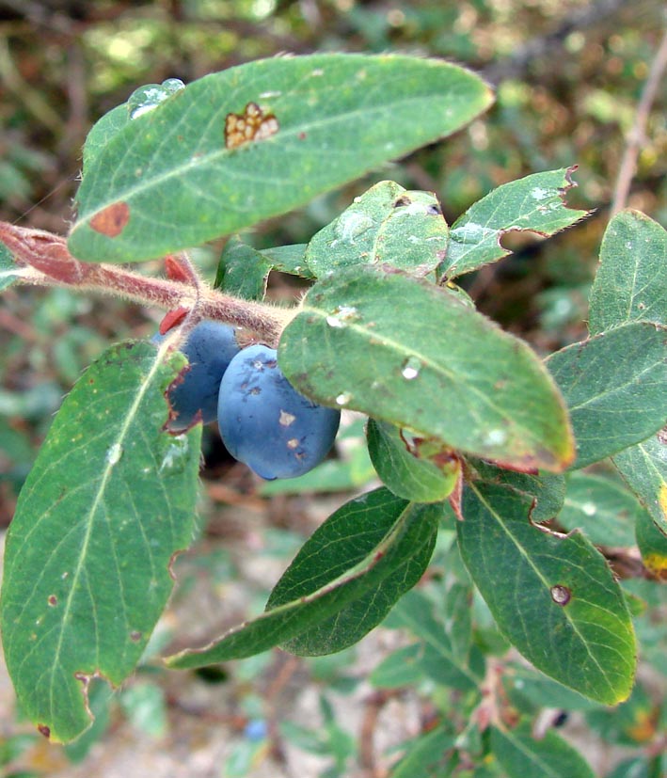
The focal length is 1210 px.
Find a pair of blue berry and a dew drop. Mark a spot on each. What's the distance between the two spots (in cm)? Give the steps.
Pair of blue berry: pixel (251, 404), depth ≈ 11.4 cm
Dew drop: pixel (152, 96), depth ≈ 12.7 cm
Gap across the image ≈ 3.4 cm
Depth gap = 12.7 − 11.4 = 1.3 cm
Straight-line distance = √(gap across the image² + depth gap²) = √(3.4² + 1.3²) = 3.6 cm
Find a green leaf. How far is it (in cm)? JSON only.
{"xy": [272, 170], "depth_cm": 9.8}
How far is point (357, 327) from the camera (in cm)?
10.3
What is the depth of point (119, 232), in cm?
10.4
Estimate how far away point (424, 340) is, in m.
0.098
